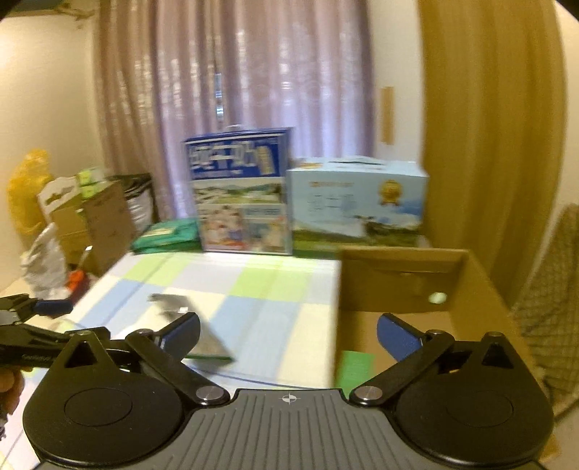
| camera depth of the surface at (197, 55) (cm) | 116.8 |
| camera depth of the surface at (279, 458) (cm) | 3.8 |
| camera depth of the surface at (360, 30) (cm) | 100.0 |
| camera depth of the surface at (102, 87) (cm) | 132.2 |
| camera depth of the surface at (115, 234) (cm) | 121.3 |
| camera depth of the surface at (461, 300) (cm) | 37.0 |
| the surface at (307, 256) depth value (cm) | 60.5 |
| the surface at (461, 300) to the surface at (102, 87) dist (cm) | 223.8 |
